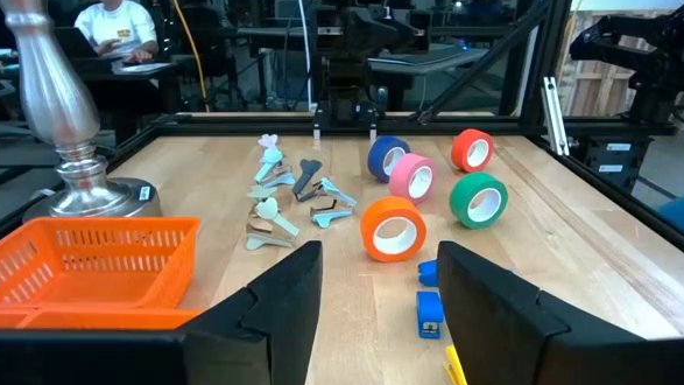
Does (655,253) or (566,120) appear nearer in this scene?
(655,253)

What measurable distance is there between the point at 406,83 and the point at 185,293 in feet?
3.378

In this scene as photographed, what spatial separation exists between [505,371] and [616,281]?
38.5 centimetres

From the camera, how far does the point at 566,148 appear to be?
0.659 metres

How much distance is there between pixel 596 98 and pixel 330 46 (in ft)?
11.869

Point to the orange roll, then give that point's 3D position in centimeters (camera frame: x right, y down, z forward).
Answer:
[393,230], at (5.3, 3.9, 39.0)

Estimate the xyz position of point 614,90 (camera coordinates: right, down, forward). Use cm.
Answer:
(236.5, -88.4, 322.7)

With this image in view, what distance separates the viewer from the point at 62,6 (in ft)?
7.565

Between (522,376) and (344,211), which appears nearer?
(522,376)

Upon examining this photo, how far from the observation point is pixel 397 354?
0.939 feet

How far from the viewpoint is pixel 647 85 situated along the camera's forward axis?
0.717 metres

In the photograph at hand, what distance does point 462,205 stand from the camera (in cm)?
43.0

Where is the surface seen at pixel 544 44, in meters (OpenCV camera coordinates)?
(0.360, -0.262, 0.663)

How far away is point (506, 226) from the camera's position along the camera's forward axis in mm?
453

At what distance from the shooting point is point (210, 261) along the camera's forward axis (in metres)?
0.385

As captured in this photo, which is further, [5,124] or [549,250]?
[5,124]

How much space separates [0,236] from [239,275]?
277 millimetres

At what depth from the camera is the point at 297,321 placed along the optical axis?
0.254 ft
